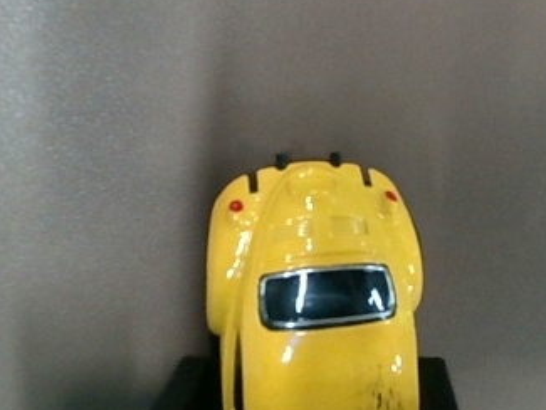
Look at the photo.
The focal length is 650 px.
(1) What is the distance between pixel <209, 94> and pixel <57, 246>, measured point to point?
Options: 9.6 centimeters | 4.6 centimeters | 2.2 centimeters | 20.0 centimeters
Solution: 4.6 centimeters
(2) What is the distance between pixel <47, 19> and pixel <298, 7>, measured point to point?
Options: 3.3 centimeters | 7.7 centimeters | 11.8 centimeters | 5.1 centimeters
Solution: 5.1 centimeters
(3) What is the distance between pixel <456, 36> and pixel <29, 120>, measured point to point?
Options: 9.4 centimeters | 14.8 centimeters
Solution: 9.4 centimeters
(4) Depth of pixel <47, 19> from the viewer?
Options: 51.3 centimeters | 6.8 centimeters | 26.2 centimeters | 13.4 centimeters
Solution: 13.4 centimeters
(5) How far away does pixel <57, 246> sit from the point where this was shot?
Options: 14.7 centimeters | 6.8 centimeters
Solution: 14.7 centimeters
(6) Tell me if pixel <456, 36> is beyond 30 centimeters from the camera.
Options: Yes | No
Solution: No
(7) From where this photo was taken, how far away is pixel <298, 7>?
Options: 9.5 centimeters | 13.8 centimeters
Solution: 13.8 centimeters
